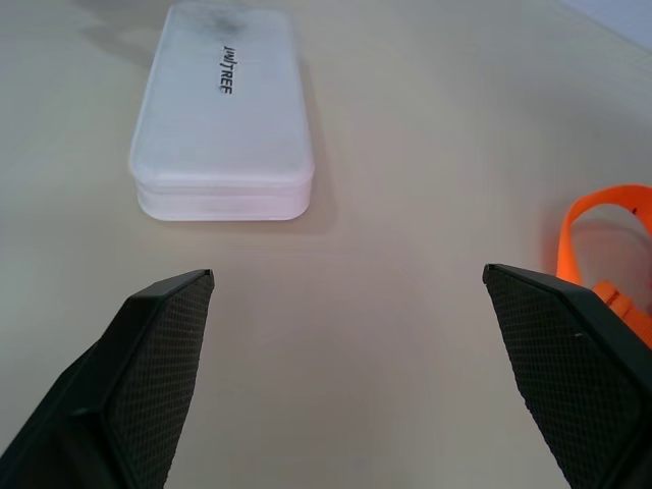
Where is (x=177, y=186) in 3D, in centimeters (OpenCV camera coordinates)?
(-5.8, -2.3, 16.1)

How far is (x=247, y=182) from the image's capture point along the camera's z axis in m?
0.166

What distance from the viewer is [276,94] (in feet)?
0.656

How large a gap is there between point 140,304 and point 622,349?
79mm

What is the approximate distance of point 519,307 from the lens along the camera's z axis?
0.085 m

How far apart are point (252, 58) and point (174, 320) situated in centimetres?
18.0

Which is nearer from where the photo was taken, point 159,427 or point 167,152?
point 159,427

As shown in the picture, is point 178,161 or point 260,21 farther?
point 260,21

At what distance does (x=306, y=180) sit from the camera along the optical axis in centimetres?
17.4

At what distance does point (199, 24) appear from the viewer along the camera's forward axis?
0.737 ft

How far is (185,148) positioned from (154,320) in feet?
0.377

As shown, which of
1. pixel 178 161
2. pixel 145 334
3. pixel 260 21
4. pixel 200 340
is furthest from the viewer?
pixel 260 21

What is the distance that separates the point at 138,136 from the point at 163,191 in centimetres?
2.7

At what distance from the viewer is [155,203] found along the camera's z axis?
0.167 m

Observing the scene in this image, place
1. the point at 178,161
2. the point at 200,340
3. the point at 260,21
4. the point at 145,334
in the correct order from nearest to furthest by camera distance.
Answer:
the point at 145,334 → the point at 200,340 → the point at 178,161 → the point at 260,21

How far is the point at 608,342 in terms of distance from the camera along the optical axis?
6.2 cm

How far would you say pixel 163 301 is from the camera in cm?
7.3

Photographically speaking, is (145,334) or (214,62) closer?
(145,334)

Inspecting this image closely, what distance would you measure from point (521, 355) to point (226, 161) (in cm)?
12.9

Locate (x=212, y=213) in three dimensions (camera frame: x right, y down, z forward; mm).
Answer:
(-48, -14, 177)

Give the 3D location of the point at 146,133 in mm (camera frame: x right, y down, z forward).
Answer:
(-73, -46, 167)

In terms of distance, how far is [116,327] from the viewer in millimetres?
66

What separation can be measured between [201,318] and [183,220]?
99 millimetres
